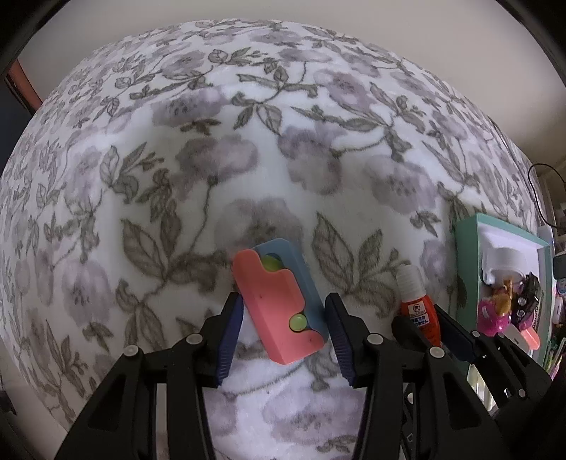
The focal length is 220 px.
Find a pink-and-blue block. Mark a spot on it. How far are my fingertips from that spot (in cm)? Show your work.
Where the fingertips would meet: at (281, 299), depth ≈ 13.1 cm
Pink-and-blue block: at (279, 304), depth ≈ 11.4 cm
Forward = object depth − fingertip depth = 11.4 − 13.1 = -1.7 cm
Right of the fingertips ≈ -0.1 cm
Down from the fingertips ≈ -0.2 cm
Straight-line distance = √(forward² + right² + down²) = √((-1.7)² + (-0.1)² + (-0.2)²) = 1.7 cm
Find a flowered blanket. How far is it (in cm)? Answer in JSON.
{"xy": [247, 149], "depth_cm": 15.8}
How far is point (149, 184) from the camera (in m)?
0.145
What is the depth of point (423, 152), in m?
0.171
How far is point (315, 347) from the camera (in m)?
0.112
